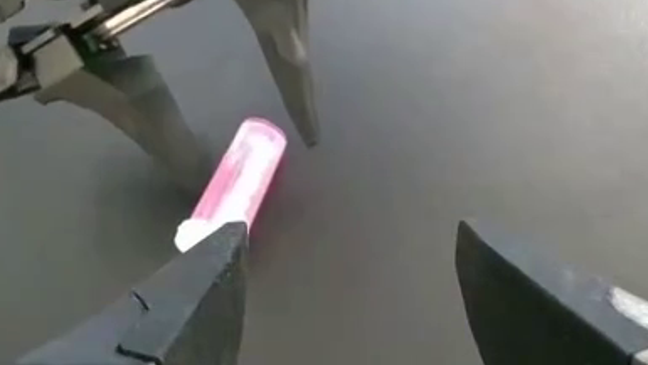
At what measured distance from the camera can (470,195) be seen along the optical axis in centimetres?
21.5

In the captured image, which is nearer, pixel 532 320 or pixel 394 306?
pixel 532 320

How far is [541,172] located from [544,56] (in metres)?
0.065

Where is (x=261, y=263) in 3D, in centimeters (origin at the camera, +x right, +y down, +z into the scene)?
(-2.5, 3.2, 22.1)

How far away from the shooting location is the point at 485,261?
0.305ft

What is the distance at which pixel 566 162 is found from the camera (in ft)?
0.697

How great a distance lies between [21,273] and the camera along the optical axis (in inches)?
9.81

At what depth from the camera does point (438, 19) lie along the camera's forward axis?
279 mm

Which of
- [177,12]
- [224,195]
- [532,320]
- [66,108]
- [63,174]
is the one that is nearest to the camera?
[532,320]

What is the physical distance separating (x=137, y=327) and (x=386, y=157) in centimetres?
17.8

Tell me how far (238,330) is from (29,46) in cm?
17.1

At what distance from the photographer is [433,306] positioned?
0.193 m

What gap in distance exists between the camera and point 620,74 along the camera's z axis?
0.754 ft

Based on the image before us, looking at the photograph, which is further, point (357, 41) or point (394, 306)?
point (357, 41)

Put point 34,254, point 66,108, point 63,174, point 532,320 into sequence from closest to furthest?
1. point 532,320
2. point 34,254
3. point 63,174
4. point 66,108

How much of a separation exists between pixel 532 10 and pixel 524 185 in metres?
0.103

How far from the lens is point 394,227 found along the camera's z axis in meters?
0.215

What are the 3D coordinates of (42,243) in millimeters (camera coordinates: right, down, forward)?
(-133, 28, 257)

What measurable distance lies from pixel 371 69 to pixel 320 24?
0.167 feet

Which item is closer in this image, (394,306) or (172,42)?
(394,306)

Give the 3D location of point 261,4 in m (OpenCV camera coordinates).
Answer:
(-0.023, -0.065, 0.197)

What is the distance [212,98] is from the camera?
0.286 metres

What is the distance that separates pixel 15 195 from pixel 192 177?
11.0 cm
